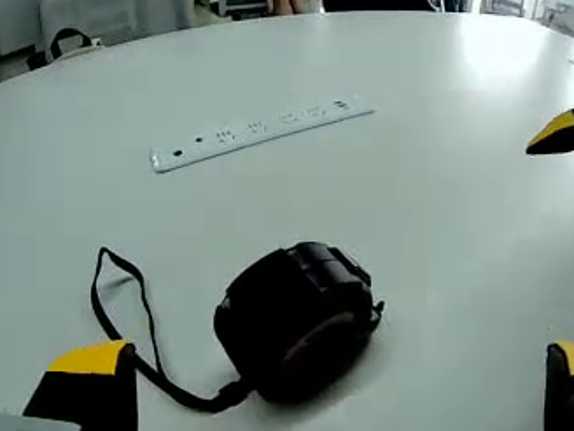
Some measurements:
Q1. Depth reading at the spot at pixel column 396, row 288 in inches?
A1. 10.7

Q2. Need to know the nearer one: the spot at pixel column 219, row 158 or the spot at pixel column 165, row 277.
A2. spot at pixel column 165, row 277

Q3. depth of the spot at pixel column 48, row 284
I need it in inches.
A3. 10.7

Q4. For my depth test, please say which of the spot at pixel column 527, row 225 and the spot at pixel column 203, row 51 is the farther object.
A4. spot at pixel column 203, row 51

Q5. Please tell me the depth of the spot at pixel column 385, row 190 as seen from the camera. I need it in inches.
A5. 14.2

